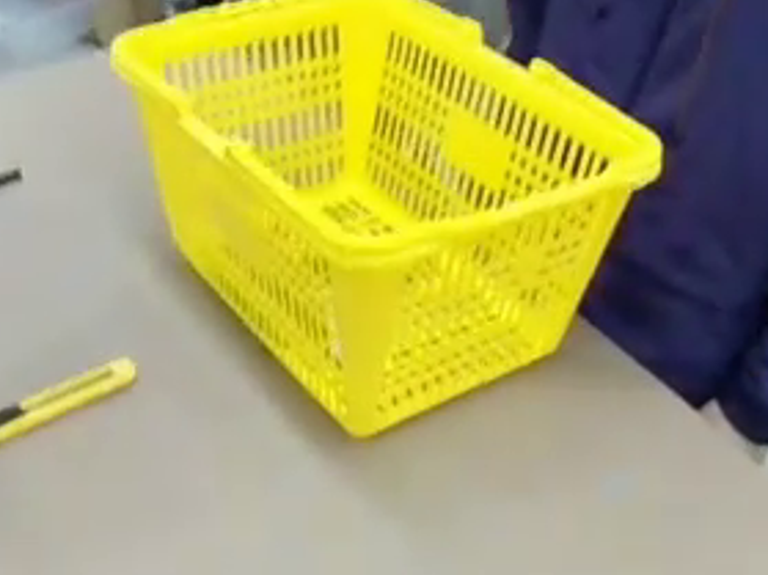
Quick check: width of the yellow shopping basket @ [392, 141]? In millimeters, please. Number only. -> 382
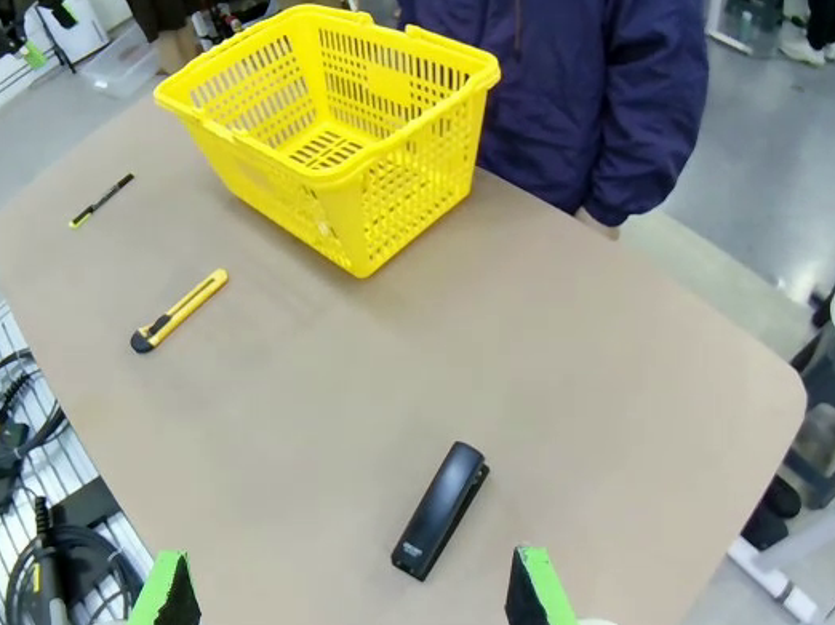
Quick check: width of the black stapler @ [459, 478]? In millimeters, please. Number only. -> 36
